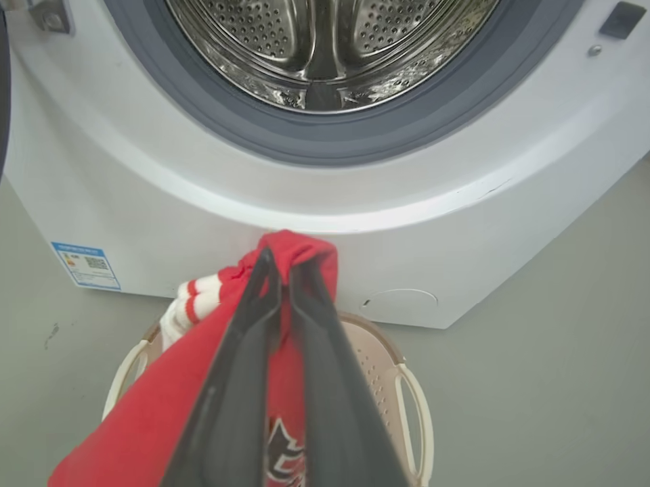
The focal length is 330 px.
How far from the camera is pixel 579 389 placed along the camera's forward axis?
0.608 meters

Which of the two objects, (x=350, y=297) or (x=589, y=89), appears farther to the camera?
(x=350, y=297)

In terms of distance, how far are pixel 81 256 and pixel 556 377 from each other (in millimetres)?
786

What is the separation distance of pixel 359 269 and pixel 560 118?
25.9 centimetres

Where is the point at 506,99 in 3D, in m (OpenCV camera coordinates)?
(0.154, -0.123, 0.294)

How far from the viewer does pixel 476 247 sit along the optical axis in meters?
0.414

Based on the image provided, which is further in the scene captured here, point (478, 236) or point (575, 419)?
point (575, 419)

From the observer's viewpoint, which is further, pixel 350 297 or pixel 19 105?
pixel 350 297

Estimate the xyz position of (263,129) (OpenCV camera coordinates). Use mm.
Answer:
(-59, -108, 311)

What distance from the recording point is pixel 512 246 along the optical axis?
41.4 centimetres

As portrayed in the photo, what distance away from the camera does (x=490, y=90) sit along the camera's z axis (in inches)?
11.14

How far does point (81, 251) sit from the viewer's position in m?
0.419

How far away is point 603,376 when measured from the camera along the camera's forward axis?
63.4 centimetres

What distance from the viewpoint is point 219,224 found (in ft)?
1.239

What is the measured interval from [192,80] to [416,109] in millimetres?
206

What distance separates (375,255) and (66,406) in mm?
461

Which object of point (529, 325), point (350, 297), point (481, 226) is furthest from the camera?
point (529, 325)

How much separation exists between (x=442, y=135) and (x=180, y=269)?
0.361 meters

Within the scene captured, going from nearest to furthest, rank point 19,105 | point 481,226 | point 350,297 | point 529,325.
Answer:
point 19,105, point 481,226, point 350,297, point 529,325

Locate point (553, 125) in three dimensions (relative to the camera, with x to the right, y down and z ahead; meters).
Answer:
(0.202, -0.105, 0.309)

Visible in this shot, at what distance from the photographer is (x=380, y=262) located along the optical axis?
43.4 cm

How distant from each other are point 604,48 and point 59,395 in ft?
2.296

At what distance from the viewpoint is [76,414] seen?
0.416m
